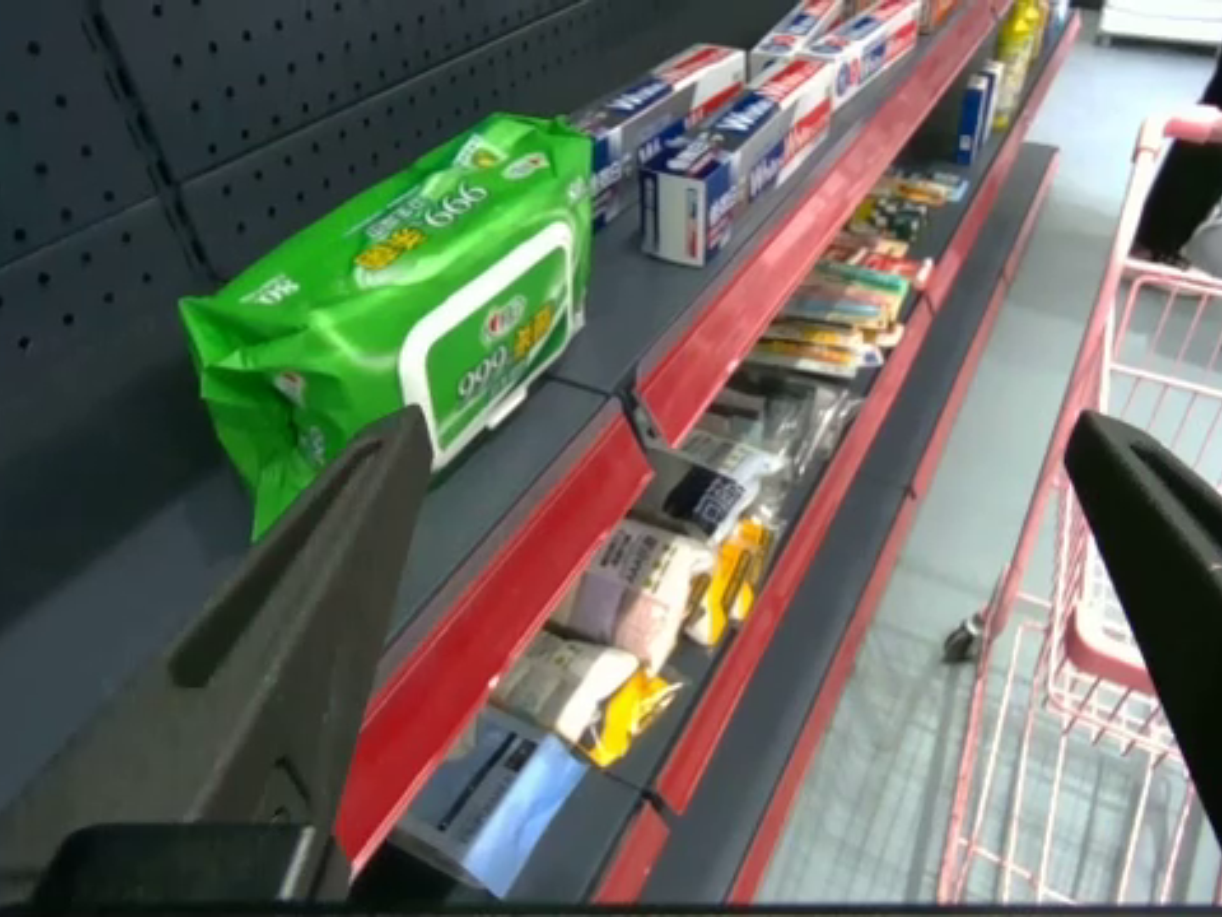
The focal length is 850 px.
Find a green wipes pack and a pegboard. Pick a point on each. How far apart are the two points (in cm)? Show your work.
Green wipes pack: at (413, 306), depth ≈ 31.7 cm
Pegboard: at (11, 164), depth ≈ 45.2 cm
Gap in the image plane ≈ 28.0 cm
Depth gap = 45.2 - 31.7 = 13.5 cm
Straight-line distance = √(gap in the image plane² + depth gap²) = √(28.0² + 13.5²) = 31.1 cm
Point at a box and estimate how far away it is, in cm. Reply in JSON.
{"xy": [719, 166], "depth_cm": 48.9}
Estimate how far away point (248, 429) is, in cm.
33.2
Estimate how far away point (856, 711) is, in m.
1.29
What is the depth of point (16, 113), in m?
0.45
